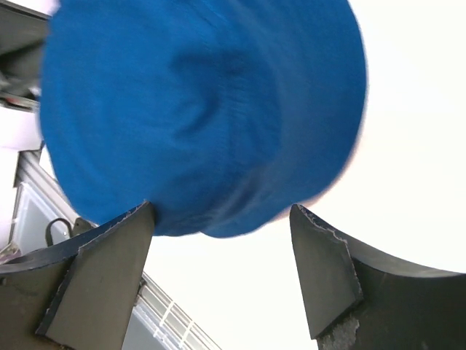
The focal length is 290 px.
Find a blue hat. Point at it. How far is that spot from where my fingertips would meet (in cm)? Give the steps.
Where the fingertips would meet: pixel (221, 211), depth ≈ 14.9 cm
Blue hat: pixel (212, 109), depth ≈ 13.3 cm
Ahead = object depth − fingertip depth = 13.3 − 14.9 = -1.6 cm
Right of the fingertips ≈ -0.3 cm
Down from the fingertips ≈ -4.9 cm
Straight-line distance = √(ahead² + right² + down²) = √((-1.6)² + (-0.3)² + (-4.9)²) = 5.2 cm
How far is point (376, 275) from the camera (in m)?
0.063
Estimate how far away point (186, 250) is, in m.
0.444
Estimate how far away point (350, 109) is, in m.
0.201
